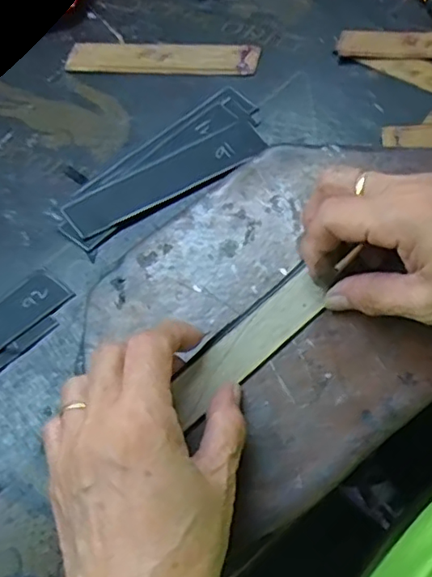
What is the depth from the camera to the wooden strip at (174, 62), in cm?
41.2
